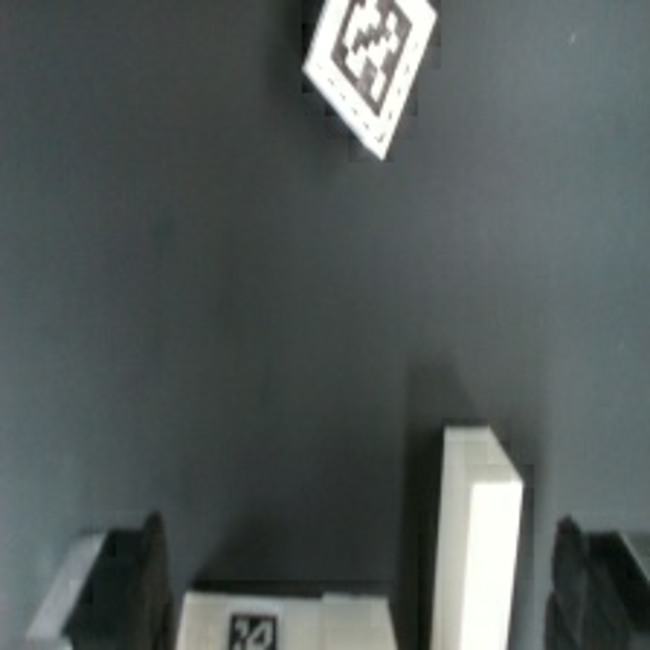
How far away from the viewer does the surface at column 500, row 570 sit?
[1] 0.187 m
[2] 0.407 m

1

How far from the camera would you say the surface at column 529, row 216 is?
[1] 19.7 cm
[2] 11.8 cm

1

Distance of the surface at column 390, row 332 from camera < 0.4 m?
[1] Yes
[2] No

1

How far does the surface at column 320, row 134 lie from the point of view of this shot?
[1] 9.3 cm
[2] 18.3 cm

2

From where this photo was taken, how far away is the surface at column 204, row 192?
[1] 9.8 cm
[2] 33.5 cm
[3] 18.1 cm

3

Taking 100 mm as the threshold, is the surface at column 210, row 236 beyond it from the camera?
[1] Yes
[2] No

1

